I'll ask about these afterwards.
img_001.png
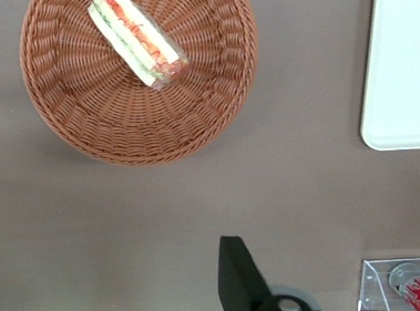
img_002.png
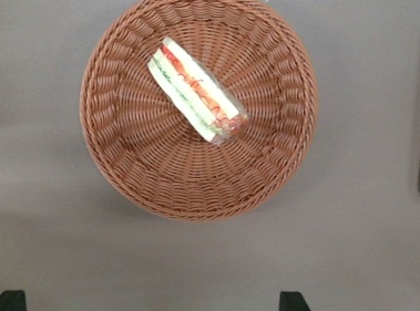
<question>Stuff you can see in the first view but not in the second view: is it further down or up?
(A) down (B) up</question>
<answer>A</answer>
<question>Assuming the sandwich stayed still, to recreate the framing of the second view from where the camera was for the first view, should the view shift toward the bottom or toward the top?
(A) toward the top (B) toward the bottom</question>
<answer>A</answer>
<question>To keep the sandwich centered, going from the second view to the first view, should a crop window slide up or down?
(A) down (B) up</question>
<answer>B</answer>
